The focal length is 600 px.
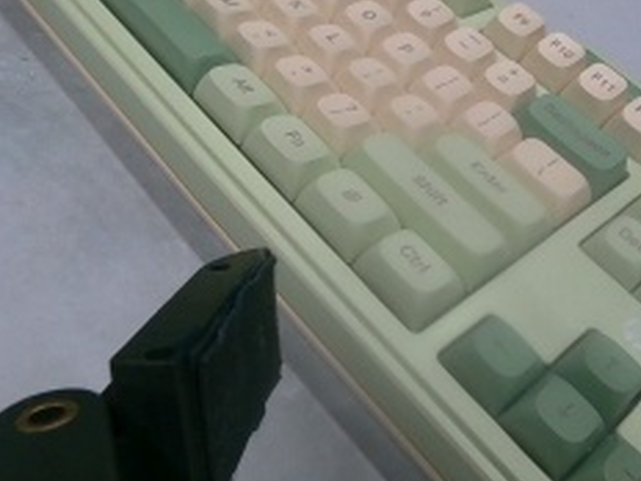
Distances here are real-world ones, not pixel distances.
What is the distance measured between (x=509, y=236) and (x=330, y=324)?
0.052m

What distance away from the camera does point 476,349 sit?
12.8 cm

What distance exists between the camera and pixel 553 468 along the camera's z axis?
0.117 metres

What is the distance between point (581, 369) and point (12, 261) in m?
0.139

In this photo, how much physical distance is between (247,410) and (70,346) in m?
0.077

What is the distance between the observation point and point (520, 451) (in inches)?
4.73

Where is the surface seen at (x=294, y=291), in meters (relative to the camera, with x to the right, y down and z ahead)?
(-0.006, 0.013, 0.151)

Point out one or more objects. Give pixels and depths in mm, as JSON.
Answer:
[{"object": "keyboard", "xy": [390, 158], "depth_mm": 161}, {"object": "arrow keys", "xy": [562, 396], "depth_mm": 122}]

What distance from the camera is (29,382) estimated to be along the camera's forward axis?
0.141 meters

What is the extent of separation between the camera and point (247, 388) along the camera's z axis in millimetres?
86

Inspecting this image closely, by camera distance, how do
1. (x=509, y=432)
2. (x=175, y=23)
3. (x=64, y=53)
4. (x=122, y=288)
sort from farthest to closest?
(x=64, y=53) → (x=175, y=23) → (x=122, y=288) → (x=509, y=432)

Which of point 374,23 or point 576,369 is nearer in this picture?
point 576,369

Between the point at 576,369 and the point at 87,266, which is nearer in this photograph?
the point at 576,369

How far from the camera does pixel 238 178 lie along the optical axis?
160mm

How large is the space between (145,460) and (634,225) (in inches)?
5.49

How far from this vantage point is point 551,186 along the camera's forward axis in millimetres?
162

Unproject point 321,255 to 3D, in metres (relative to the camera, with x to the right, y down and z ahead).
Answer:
(0.001, 0.004, 0.147)

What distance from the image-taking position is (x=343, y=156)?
0.545ft
